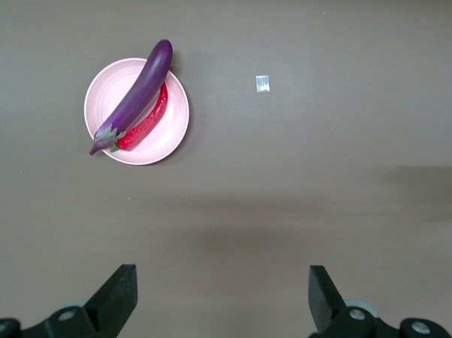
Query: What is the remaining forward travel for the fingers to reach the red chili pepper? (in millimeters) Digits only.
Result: 391
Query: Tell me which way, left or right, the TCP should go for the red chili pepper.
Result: left
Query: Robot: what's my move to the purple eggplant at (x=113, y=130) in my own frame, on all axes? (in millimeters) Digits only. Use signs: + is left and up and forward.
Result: 221, 87, 359
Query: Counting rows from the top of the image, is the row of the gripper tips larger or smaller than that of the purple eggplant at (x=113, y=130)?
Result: larger
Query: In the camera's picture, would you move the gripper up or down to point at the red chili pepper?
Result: up
